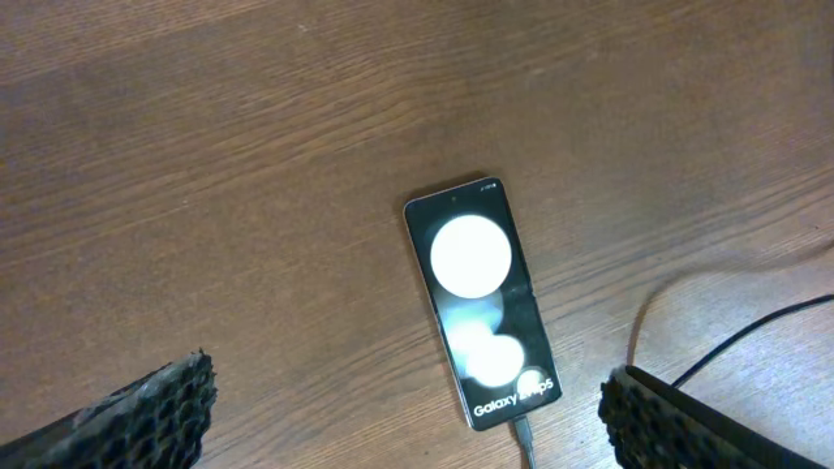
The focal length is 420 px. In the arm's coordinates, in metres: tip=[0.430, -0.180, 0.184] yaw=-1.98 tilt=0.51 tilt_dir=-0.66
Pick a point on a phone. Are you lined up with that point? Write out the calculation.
Phone: pixel (459, 219)
Going straight down, the gripper lands at: (376, 295)
Error right in the image ≈ 0.054 m
Error up in the image ≈ 0.052 m
Image right, in the arm's axes = (cos(yaw), sin(yaw)) = (cos(-1.98), sin(-1.98)) = (-0.398, -0.917)
Image up, in the arm's axes = (-sin(yaw), cos(yaw)) = (0.917, -0.398)
Move = error right × image right + error up × image up = 0.054 × (-0.398, -0.917) + 0.052 × (0.917, -0.398) = (0.026, -0.070) m
Goal = tip + move = (0.430, -0.180) + (0.026, -0.070) = (0.456, -0.250) m
Distance to move = √(0.026² + (-0.070)²) = 0.075 m
Lined up (within 0.02 m)? 0.075 ≥ 0.02, so no
